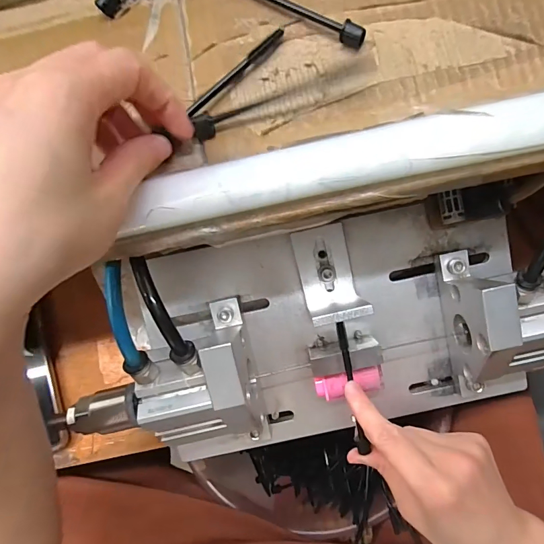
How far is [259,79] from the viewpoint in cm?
22.1

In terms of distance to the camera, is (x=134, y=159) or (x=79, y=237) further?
(x=134, y=159)

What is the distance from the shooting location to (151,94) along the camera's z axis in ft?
0.610

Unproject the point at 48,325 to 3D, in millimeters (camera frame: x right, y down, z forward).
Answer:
(-195, 49, 351)

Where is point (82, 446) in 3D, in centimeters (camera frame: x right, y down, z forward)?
(-15.7, 14.8, 32.4)

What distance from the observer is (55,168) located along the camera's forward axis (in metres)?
0.143

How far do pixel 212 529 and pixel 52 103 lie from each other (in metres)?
0.407

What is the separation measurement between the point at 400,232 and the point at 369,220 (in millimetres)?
25

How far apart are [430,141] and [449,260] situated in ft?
0.353

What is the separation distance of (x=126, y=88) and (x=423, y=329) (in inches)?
9.36

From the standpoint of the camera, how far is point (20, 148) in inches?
5.36

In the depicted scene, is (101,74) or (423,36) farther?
(423,36)

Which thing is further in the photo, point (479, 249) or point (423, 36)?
point (479, 249)

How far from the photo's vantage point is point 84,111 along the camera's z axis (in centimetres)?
15.3

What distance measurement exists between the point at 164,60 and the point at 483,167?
7.30 inches

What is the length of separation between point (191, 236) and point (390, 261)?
0.483 ft

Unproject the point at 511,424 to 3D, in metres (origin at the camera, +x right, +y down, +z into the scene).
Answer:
(0.285, 0.182, 0.414)

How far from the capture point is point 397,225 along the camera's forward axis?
275 millimetres

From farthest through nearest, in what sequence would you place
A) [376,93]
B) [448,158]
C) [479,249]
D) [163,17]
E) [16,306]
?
[479,249] → [163,17] → [376,93] → [448,158] → [16,306]

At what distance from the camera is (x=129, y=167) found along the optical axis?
18.4 centimetres

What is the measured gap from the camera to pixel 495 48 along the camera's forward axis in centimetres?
20.1

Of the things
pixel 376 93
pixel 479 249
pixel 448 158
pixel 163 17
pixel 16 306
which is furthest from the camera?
pixel 479 249

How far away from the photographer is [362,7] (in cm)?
22.1
